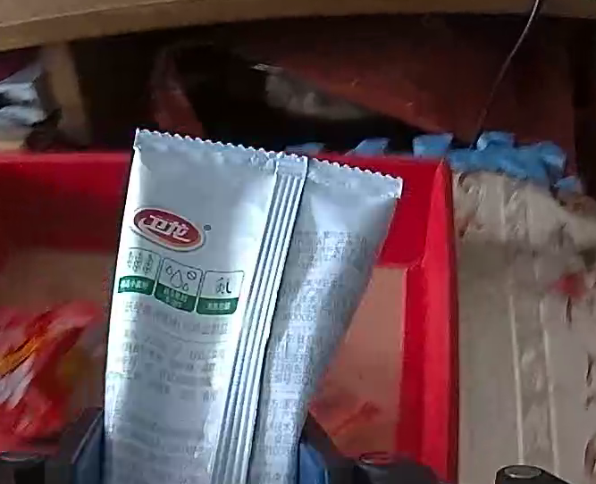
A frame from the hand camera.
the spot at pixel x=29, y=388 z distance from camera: 29.4 centimetres
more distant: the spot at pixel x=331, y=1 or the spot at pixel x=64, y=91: the spot at pixel x=64, y=91
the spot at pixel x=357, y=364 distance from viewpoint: 32.7 centimetres
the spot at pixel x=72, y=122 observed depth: 45.3 centimetres
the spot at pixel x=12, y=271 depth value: 38.7 centimetres
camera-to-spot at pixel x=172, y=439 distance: 12.2 centimetres
